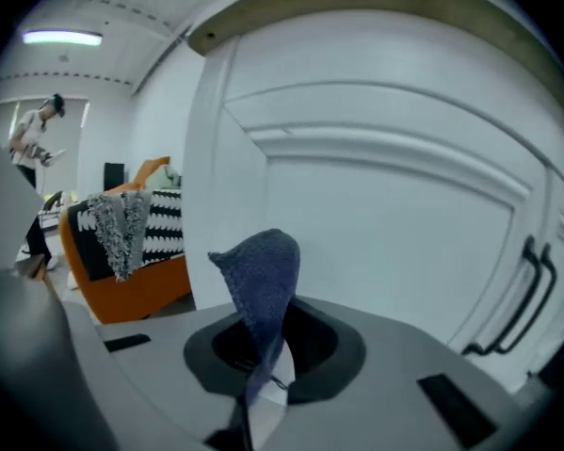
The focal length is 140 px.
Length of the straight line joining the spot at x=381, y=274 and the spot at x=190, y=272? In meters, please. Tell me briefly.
roughly 0.177 m
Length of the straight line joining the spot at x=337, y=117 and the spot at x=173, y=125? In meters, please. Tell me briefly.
roughly 1.525 m
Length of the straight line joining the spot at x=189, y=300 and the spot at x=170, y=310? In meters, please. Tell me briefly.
roughly 0.105 m
